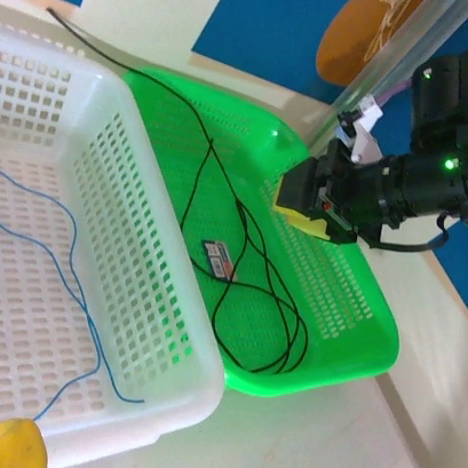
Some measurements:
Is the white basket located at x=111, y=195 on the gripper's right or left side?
Left
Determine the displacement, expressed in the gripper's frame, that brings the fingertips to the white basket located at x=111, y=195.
Left by 0.140 m, down by 0.040 m and forward by 0.328 m
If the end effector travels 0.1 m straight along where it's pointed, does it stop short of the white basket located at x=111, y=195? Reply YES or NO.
YES
